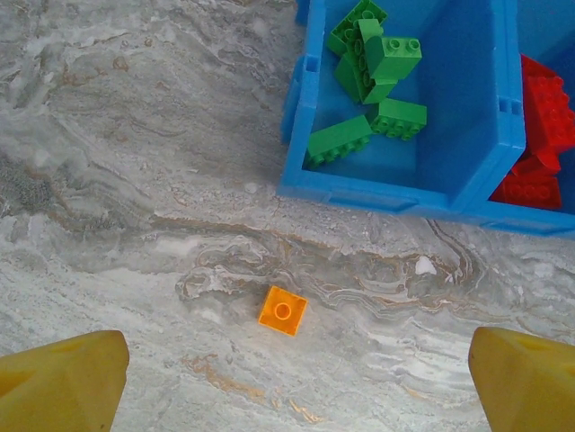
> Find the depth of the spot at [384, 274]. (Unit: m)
Somewhere near 0.325 meters.
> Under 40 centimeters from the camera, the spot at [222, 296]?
Yep.
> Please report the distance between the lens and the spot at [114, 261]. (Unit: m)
Maybe 0.286 meters.
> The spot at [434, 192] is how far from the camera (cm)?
Somewhere near 31.2 centimeters.
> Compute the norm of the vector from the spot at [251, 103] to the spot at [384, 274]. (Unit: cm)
roughly 20.4 centimeters
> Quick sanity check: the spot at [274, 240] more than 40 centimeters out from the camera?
Nope.
